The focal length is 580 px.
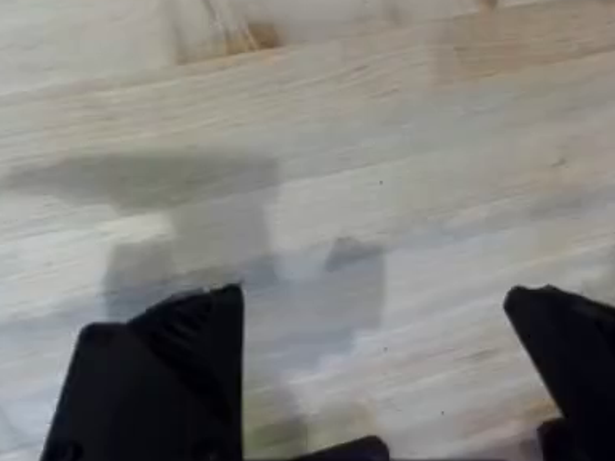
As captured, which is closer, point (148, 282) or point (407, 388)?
point (148, 282)

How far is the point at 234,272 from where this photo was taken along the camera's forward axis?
0.402 meters

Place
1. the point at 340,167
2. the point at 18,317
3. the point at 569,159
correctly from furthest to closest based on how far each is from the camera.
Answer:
the point at 569,159 > the point at 340,167 > the point at 18,317

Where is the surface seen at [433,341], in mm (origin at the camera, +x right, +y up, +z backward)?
(93, -84, -446)

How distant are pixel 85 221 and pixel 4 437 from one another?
0.505ft

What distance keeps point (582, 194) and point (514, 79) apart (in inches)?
4.09

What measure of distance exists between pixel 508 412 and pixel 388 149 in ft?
0.739

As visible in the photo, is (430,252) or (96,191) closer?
(96,191)

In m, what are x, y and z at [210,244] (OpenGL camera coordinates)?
(-0.067, -0.009, -0.396)

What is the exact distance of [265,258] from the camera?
0.407 m

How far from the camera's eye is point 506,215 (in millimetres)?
459

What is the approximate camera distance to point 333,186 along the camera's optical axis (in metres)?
0.419

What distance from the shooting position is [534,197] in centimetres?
46.4

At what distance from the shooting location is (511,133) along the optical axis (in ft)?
1.497

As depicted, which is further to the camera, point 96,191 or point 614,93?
point 614,93

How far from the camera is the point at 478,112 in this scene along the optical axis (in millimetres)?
448

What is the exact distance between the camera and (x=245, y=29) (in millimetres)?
397

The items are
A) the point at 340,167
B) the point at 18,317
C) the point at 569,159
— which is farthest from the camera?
the point at 569,159

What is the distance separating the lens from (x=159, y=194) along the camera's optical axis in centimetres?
38.5

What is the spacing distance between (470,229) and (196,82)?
22.7 cm

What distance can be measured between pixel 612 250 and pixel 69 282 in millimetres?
411

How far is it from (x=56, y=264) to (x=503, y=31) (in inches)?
14.10

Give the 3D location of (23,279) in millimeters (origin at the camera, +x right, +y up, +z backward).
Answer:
(-185, -32, -363)
